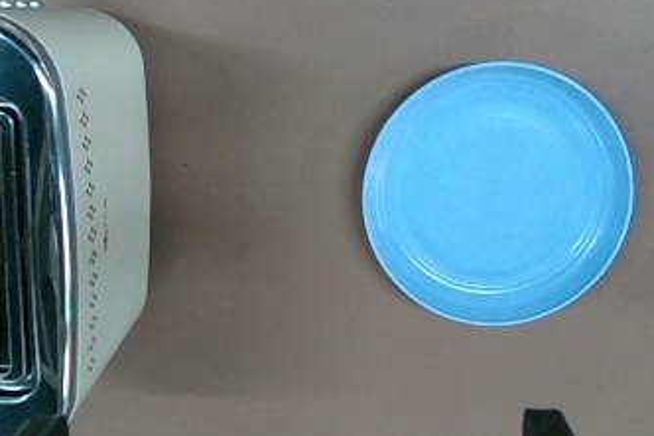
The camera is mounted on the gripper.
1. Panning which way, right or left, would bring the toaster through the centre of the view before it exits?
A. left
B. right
A
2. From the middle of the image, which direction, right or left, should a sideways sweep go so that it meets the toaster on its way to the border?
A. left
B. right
A
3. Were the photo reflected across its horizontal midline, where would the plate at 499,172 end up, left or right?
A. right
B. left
A
